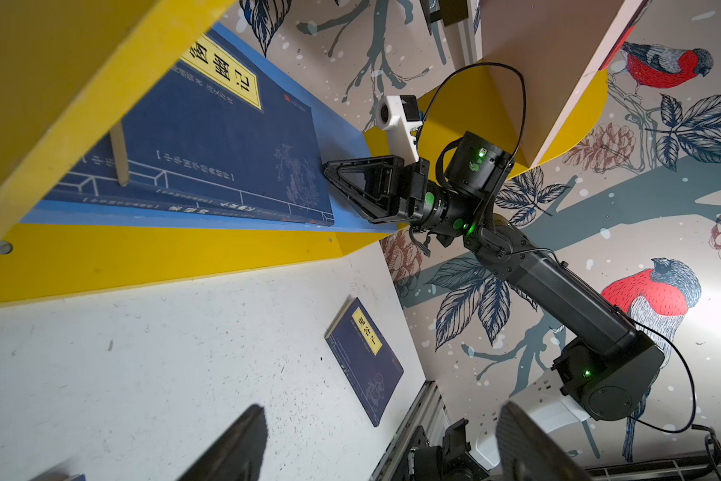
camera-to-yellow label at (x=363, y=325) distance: 58.0 cm
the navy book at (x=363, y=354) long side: 19.2 cm
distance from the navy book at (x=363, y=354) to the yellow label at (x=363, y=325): 5.3 cm
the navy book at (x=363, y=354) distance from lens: 55.1 cm
